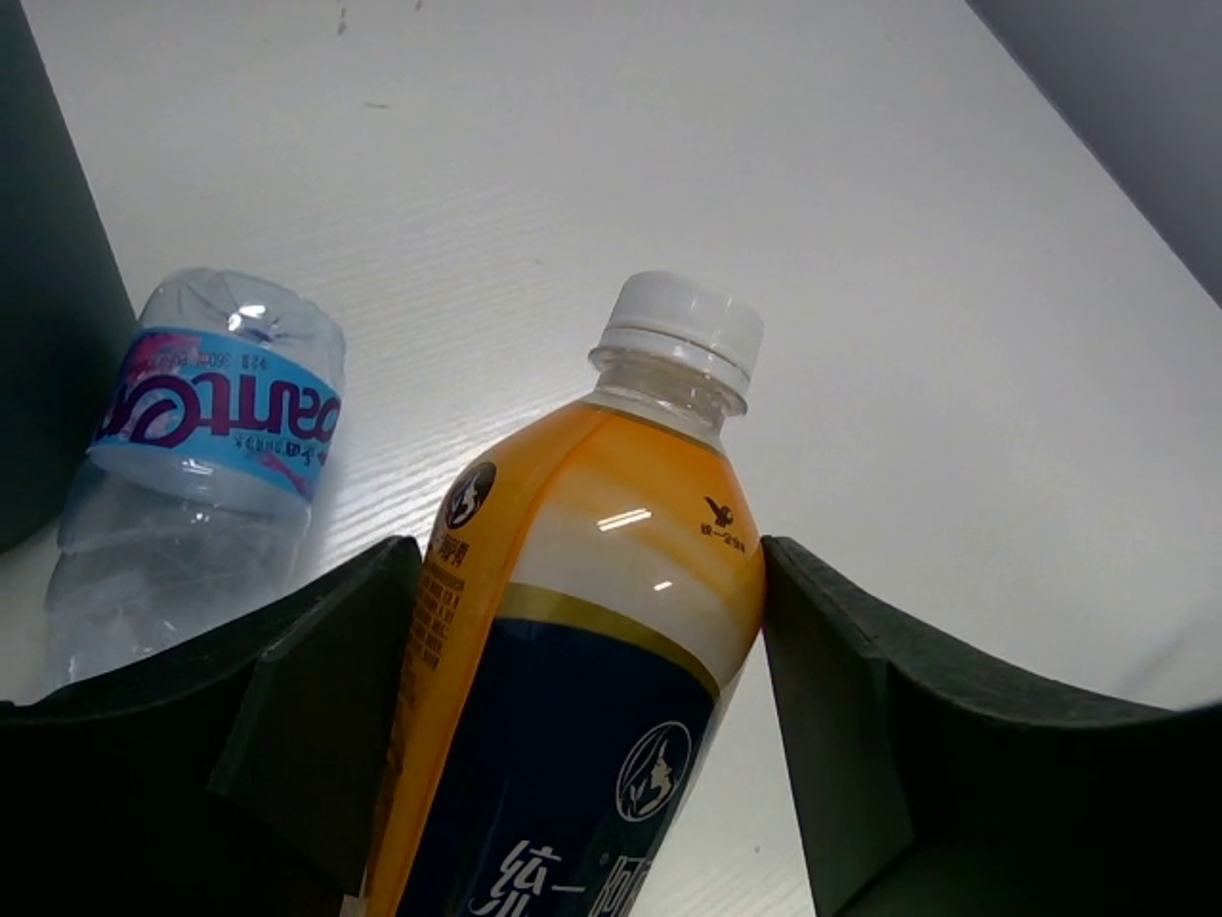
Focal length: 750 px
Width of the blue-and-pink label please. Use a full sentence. For the blue-and-pink label, the width is 3.6 centimetres.
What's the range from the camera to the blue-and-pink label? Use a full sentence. In this image, the depth of the blue-and-pink label is roughly 20.7 centimetres.
